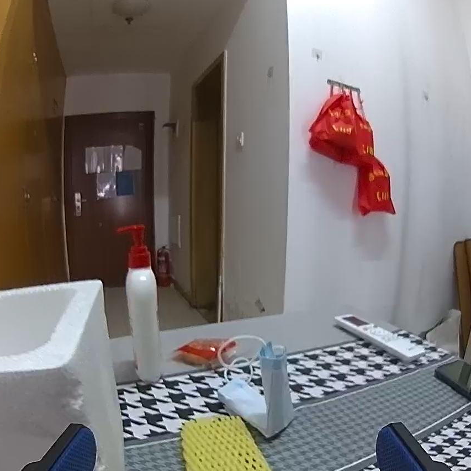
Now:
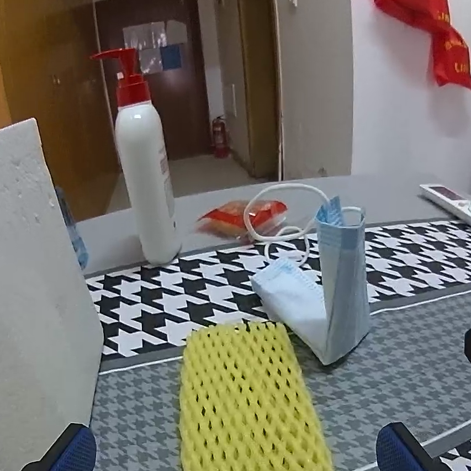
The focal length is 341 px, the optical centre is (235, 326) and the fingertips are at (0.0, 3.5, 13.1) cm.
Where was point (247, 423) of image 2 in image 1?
[227, 465]
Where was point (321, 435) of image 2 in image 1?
[269, 469]
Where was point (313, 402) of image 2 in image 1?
[263, 456]
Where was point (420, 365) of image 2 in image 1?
[327, 434]
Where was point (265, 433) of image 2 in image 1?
[239, 469]
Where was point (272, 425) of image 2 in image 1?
[242, 466]
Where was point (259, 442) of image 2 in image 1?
out of view
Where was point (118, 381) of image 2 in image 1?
[139, 452]
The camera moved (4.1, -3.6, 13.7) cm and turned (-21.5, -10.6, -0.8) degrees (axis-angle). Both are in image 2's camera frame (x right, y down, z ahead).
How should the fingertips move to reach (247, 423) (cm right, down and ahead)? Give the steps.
Same point in image 1: (227, 465)
Lens distortion: too large to triangulate
Depth ≈ 16.4 cm
Right of the camera = (x - centre x) × depth / focal length = (247 - 235) × 16.4 / 341 = 0.6 cm
Down from the camera = (y - centre y) × depth / focal length = (423 - 326) × 16.4 / 341 = 4.7 cm
From the fingertips = (right, down, depth) - fingertips = (0.6, 4.7, 16.4) - (0.0, 3.5, 13.1) = (0.6, 1.2, 3.3) cm
Between the fingers? no
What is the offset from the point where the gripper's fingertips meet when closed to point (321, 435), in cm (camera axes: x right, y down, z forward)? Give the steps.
Same point in image 1: (269, 469)
Lens distortion: too large to triangulate
Depth ≈ 15.7 cm
Right of the camera ≈ 4.2 cm
Down from the camera ≈ 5.4 cm
From the fingertips = (right, down, depth) - fingertips = (4.2, 5.4, 15.7) - (0.0, 3.5, 13.1) = (4.2, 1.9, 2.6) cm
Between the fingers? no
